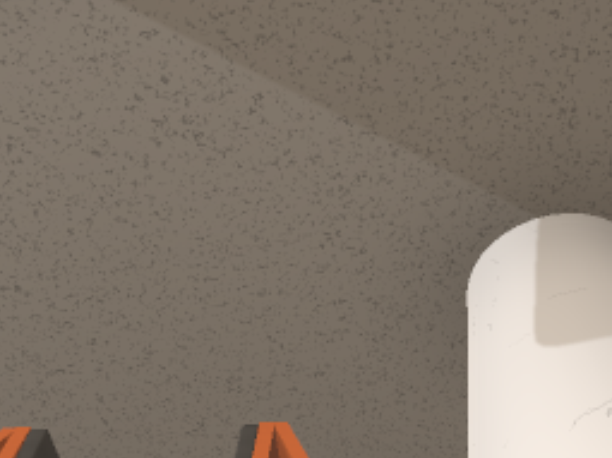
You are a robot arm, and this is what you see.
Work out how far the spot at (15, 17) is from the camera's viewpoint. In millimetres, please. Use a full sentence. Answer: The spot at (15, 17) is at a depth of 187 millimetres.
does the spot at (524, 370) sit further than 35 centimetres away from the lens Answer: no
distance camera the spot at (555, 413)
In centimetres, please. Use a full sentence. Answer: Along the camera's viewing axis, the spot at (555, 413) is 14.5 centimetres out.
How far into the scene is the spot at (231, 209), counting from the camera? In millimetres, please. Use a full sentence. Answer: In camera coordinates, the spot at (231, 209) has a depth of 217 millimetres.
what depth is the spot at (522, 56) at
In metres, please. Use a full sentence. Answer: Looking through the camera, the spot at (522, 56) is about 0.181 metres away.
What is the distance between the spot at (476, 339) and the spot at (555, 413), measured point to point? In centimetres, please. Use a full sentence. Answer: Measured in 3D, the distance from the spot at (476, 339) to the spot at (555, 413) is 5.1 centimetres.
